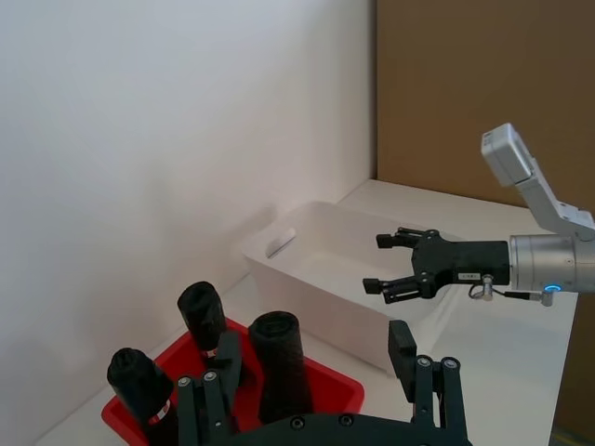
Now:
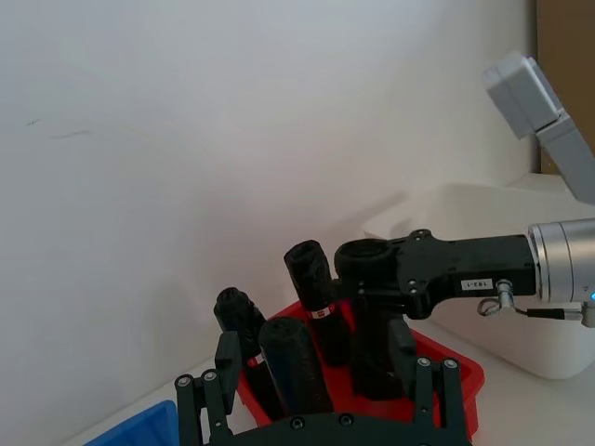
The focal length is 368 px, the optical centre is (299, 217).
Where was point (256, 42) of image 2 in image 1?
[127, 58]
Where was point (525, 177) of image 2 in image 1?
[366, 183]
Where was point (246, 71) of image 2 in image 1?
[116, 90]
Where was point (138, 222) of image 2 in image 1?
out of view
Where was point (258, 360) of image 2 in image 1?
[160, 416]
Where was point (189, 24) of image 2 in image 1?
[40, 31]
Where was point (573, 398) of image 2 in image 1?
hidden
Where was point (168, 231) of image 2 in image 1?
[22, 280]
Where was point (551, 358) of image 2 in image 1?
hidden
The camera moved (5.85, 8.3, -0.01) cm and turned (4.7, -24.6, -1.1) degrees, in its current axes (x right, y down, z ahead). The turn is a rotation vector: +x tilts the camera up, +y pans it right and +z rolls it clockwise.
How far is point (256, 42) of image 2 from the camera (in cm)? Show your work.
Same point in image 1: (127, 58)
Lens distortion: small
With the camera's turn undone = (127, 58) rotated by (-4.7, 24.6, 1.1) degrees = (301, 104)
Shift in y = 104 − 42 = 62 px
Pixels from centre = 104 − 217 = -113 px
Depth = (focal length × move down − pixels from centre × move ahead) ÷ shift = (368 × 8.3 − (-113) × (-0.01)) ÷ 62 = (3054.4 − 1.13) ÷ 62 = 3053.27 ÷ 62 = 49.2 cm
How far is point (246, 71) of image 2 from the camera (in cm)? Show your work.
Same point in image 1: (116, 90)
Lens distortion: small
With the camera's turn undone = (116, 90) rotated by (-4.7, 24.6, 1.1) degrees = (291, 133)
Shift in y = 133 − 71 = 62 px
Pixels from centre = 133 − 217 = -84 px
Depth = (focal length × move down − pixels from centre × move ahead) ÷ shift = (368 × 8.3 − (-84) × (-0.01)) ÷ 62 = (3054.4 − 0.84) ÷ 62 = 3053.56 ÷ 62 = 49.3 cm
